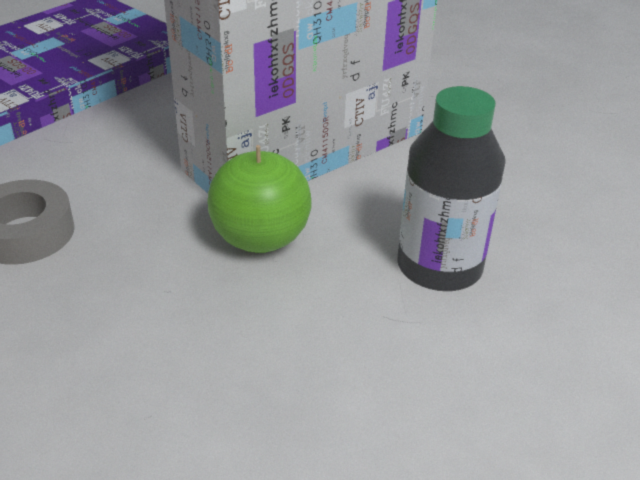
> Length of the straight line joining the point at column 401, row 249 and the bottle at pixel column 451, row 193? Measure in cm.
6.0 cm
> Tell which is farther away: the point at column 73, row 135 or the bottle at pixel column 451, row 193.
the point at column 73, row 135
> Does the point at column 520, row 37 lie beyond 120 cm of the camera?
no
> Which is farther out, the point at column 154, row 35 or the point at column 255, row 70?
the point at column 154, row 35
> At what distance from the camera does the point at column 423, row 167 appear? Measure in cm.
41.3 cm
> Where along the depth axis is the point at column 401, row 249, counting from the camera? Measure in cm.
45.9 cm
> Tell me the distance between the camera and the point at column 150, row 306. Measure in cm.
43.8 cm
